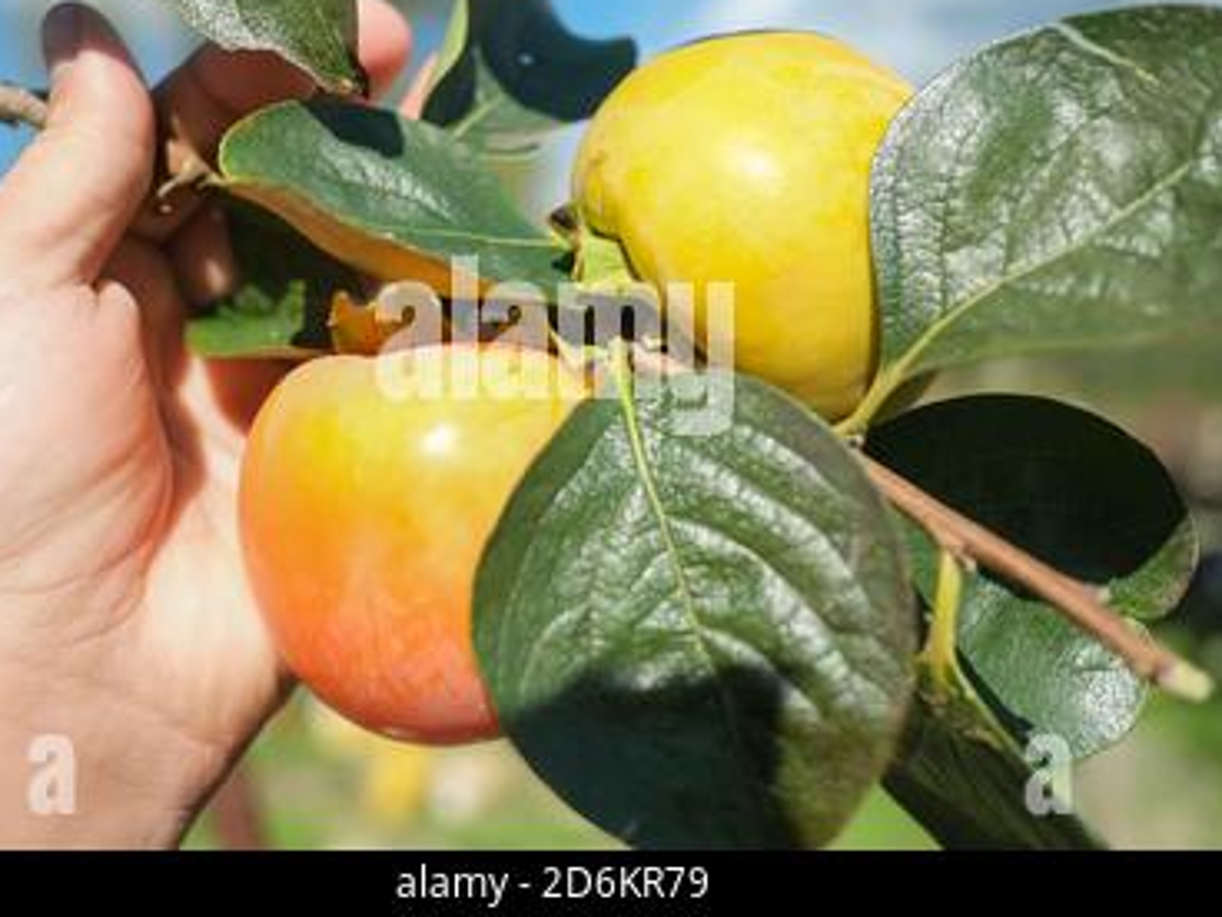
Input: How far are the green leaf seen at 698,619 and the yellow persimmon fruit seen at 755,197 from each other? (in centimeters) Just the number.
Output: 7.9
Input: The thin twig seen at 1041,586 to the spot at 1124,526, how far? (in centimeters) Just the number.
Output: 5.6
Input: Judging from the image, how far is the spot at 1137,144 from the spot at 964,260? (in centimeters) Just the number.
Output: 3.6
Input: Camera-to-yellow persimmon fruit range? (in centimeters) Just the number.
Output: 40.6
Input: Give the depth of the green leaf seen at 698,619 relative to the camera. (in centimeters) Just the number.
Output: 37.9
Input: What's the depth of the spot at 964,260 in this frame? (in centimeters) Just the number.
Output: 40.0
Input: What distance is the thin twig seen at 1041,586 from the camera at? (in centimeters) Just the number.
Output: 37.4
Input: Checking: how far is the spot at 1124,526 from my camera right now? (in centimeters) Just the number.
Output: 42.3
